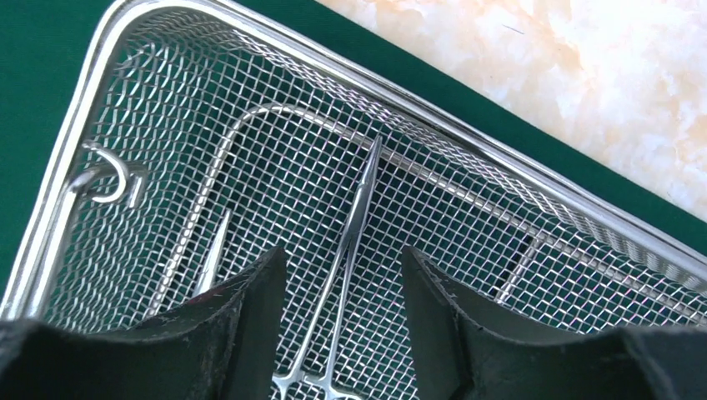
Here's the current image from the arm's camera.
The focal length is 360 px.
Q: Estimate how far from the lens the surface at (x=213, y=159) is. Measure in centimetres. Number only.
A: 17.4
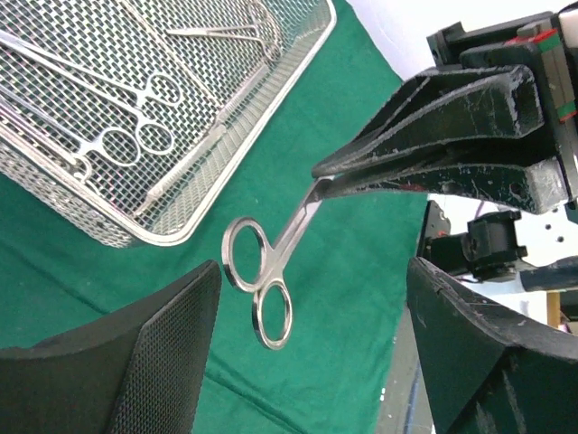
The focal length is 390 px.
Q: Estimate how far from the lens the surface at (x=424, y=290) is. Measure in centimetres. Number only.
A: 12.3
